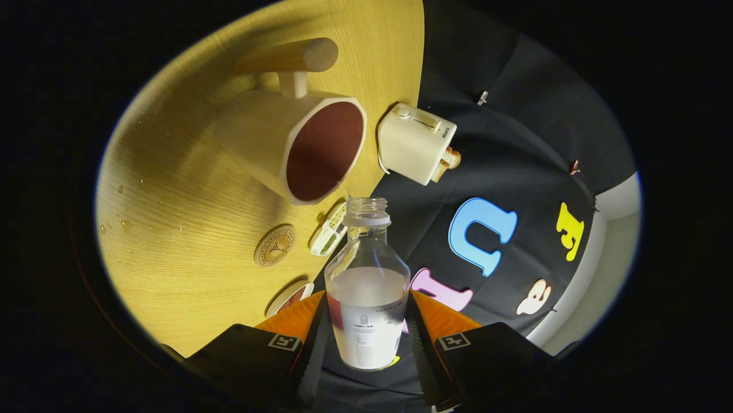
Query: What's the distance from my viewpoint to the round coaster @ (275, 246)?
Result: 26.2cm.
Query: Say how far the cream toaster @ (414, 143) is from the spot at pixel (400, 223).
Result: 40.3cm.
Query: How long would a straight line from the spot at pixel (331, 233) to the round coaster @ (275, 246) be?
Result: 17.0cm.
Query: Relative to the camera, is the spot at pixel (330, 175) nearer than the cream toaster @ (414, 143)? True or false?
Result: True.
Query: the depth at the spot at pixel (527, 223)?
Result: 64.1cm.
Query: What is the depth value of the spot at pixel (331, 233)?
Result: 42.1cm.
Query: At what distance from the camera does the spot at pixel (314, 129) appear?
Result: 12.6cm.
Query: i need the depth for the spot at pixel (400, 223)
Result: 71.1cm.
